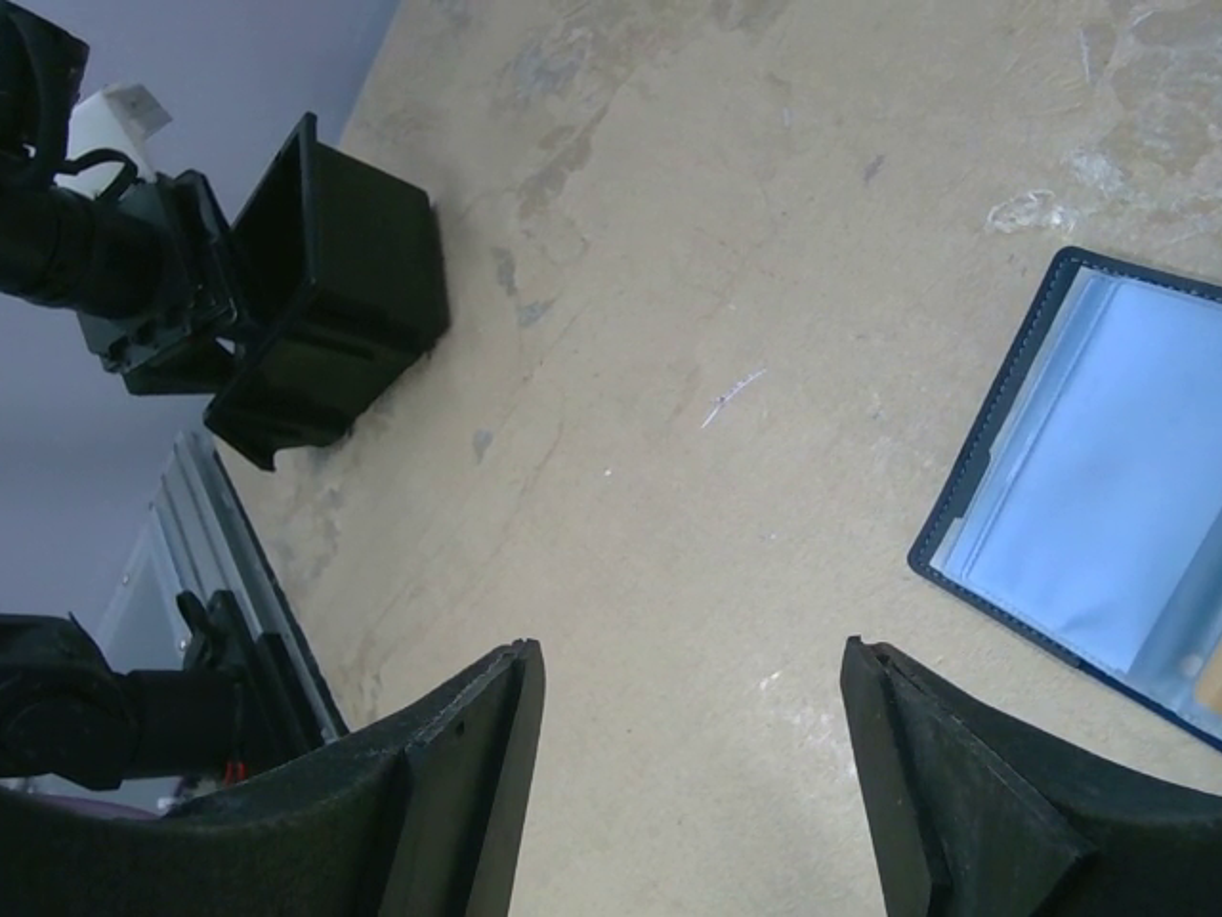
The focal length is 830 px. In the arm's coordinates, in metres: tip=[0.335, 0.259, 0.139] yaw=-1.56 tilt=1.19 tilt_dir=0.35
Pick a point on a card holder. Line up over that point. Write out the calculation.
Card holder: pixel (1217, 514)
Where the gripper would land: (975, 642)
Error right in the image ≈ 0.067 m
Error up in the image ≈ 0.028 m
Image right, in the arm's axes = (cos(yaw), sin(yaw)) = (cos(-1.56), sin(-1.56)) = (0.011, -1.000)
Image up, in the arm's axes = (-sin(yaw), cos(yaw)) = (1.000, 0.011)
Move = error right · image right + error up · image up = 0.067 · (0.011, -1.000) + 0.028 · (1.000, 0.011) = (0.029, -0.067) m
New position = tip + move = (0.335, 0.259) + (0.029, -0.067) = (0.364, 0.192) m
Distance to move = √(0.029² + (-0.067)²) = 0.073 m
Lined up before moving (within 0.02 m)? 0.073 ≥ 0.02, so no
